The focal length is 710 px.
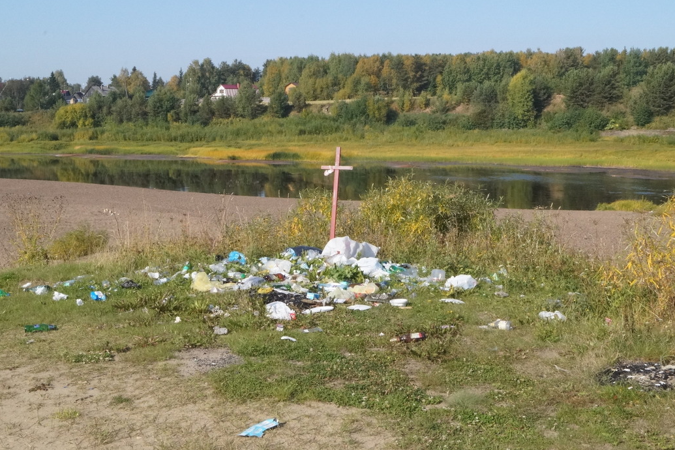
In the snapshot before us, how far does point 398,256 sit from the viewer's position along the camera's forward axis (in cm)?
1037

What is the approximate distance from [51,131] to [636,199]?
219 feet

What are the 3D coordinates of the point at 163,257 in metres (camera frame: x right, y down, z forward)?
(-2.50, 0.47, 10.20)

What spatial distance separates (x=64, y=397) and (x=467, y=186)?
31283mm

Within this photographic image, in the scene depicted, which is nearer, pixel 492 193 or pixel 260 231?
pixel 260 231

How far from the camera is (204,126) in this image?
7943cm

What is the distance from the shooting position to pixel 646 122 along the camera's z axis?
2436 inches

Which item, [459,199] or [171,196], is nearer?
[459,199]

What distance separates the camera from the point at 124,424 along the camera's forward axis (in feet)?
15.7

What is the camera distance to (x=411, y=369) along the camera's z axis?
5900mm

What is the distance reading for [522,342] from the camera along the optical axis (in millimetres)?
6612

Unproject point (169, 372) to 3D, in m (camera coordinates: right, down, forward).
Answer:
(-1.38, 1.21, 5.82)

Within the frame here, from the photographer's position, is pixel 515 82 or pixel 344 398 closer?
pixel 344 398

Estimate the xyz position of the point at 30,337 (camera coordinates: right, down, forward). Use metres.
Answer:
(-2.98, 1.09, 6.89)

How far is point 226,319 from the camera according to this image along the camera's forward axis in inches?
286

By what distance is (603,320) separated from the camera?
7038 mm

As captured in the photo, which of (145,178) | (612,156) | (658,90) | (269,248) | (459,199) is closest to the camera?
(269,248)

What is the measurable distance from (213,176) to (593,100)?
4236 cm

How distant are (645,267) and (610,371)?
214cm

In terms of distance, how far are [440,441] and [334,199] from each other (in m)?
6.32

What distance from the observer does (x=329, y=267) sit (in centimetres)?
924

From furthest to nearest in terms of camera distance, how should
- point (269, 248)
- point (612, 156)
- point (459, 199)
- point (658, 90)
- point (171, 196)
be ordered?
point (658, 90), point (612, 156), point (171, 196), point (459, 199), point (269, 248)

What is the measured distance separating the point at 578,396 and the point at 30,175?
143 feet
